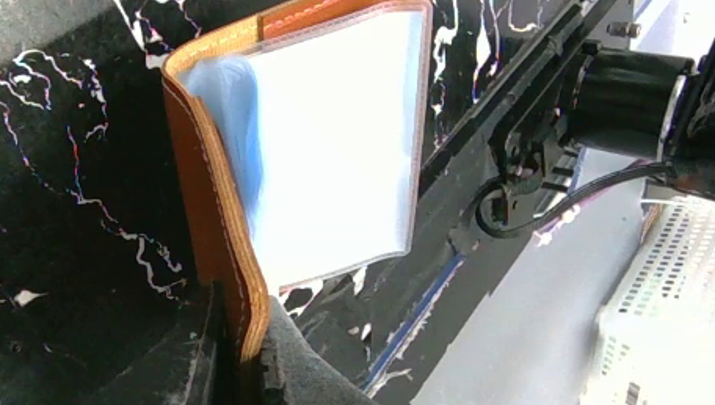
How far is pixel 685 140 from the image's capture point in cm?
40.2

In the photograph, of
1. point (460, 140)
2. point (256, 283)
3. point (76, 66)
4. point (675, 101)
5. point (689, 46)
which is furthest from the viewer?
point (689, 46)

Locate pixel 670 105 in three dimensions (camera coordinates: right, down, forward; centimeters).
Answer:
(17.1, -5.3, 40.9)

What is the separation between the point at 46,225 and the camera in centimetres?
16.0

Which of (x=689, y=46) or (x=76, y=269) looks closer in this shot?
(x=76, y=269)

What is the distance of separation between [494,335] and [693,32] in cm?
40.1

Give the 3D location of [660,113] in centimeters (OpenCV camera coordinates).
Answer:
(16.8, -5.0, 41.3)

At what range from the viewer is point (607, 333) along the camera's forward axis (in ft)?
2.531

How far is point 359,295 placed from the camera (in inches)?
12.25

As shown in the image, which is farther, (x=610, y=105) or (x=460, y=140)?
(x=610, y=105)

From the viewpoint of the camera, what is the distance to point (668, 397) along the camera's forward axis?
0.770 m

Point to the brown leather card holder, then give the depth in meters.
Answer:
[206,195], 0.141 meters

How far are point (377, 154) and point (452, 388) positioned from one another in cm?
28.6

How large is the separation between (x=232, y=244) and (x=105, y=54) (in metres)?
0.070

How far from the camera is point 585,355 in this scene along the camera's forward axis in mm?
760

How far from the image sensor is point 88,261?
0.570ft

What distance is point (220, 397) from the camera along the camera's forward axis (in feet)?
0.364

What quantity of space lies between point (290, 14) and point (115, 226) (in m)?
0.074
